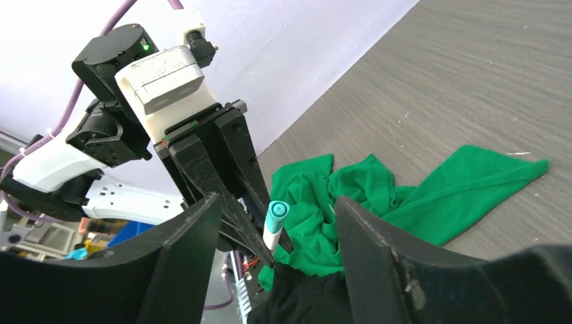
how far is the green cloth at (436, 208) off the gripper centerline, left or right? Tell me briefly.
Looks like 20.9 centimetres right.
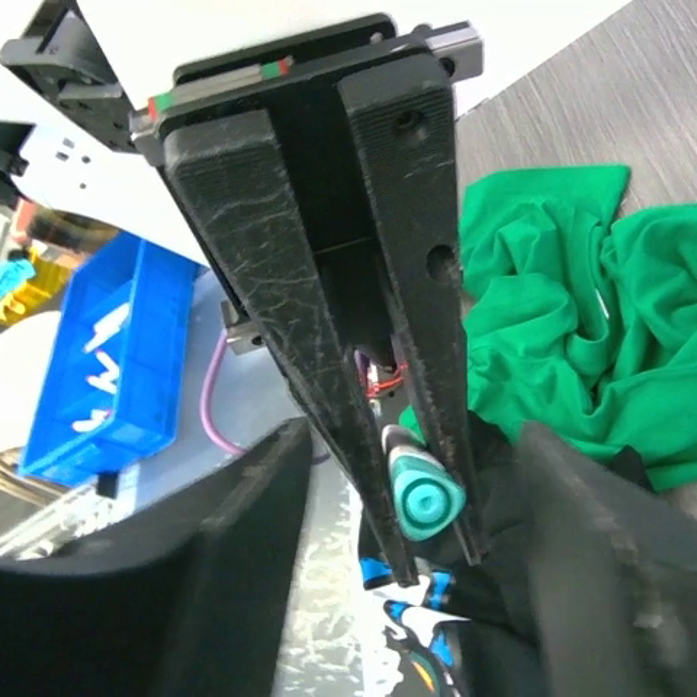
how far is the teal pen cap at (430, 497) off the gripper centerline, left or right? Tell me briefly.
Looks like 0.4 centimetres right.
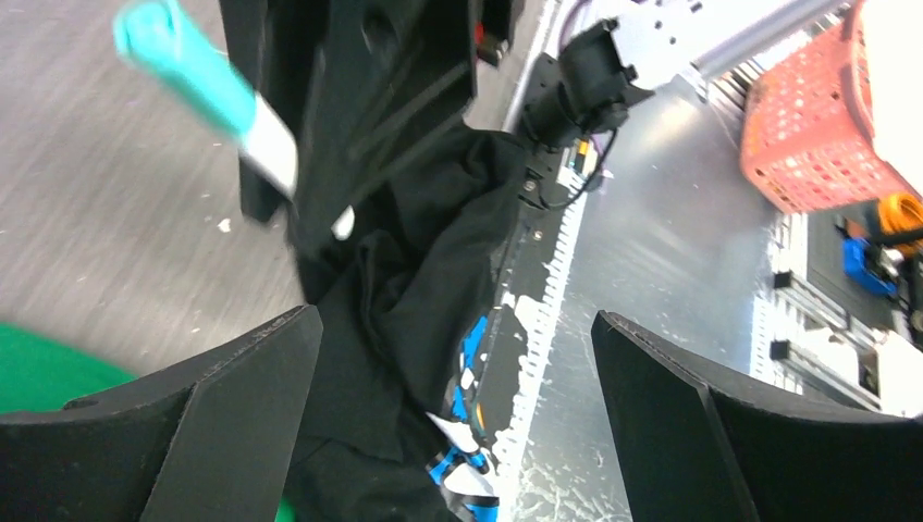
how far is the teal pen cap at (161, 42) off the gripper centerline, left or right? Tell me briefly.
Looks like 4.5 centimetres left.
